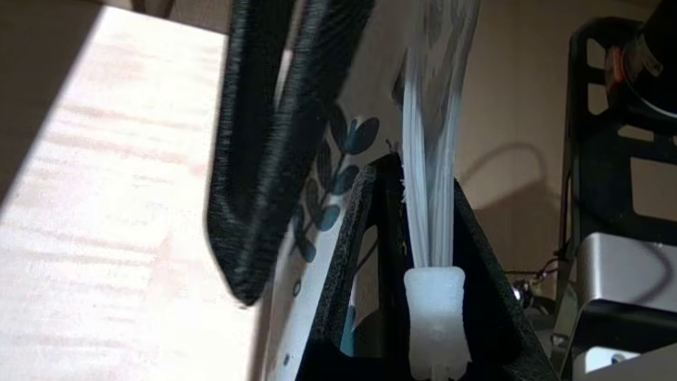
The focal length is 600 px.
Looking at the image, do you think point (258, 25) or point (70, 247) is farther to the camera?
point (70, 247)

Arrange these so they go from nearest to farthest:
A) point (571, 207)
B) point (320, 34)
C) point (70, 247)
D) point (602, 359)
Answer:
point (320, 34), point (70, 247), point (602, 359), point (571, 207)

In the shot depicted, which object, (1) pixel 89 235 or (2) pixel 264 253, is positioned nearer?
(2) pixel 264 253

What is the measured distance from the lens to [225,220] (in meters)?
0.075

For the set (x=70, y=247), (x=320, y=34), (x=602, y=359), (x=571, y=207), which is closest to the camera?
(x=320, y=34)

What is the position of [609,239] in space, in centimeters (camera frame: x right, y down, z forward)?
(20.1, 3.6, 43.9)

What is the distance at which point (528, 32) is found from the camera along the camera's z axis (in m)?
1.471

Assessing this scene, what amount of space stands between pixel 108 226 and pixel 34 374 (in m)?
0.074

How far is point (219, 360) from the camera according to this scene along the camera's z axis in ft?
0.904

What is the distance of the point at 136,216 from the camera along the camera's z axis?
0.301 m

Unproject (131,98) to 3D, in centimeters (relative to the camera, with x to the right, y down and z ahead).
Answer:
(-11.3, -5.0, 33.1)

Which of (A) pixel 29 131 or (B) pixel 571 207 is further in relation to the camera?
(B) pixel 571 207

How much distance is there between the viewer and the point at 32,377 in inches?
10.29

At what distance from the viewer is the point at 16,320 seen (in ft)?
0.889

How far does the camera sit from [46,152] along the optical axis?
309mm

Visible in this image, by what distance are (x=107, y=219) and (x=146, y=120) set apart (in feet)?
0.194

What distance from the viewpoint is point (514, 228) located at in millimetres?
1226

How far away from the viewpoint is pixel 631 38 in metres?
0.512

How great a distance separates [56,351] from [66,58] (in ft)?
0.531

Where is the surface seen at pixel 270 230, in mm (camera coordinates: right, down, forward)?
(-8, 5, 75)

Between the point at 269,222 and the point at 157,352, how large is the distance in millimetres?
223

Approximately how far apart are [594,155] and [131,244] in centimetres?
36.5

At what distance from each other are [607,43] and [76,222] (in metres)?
0.461
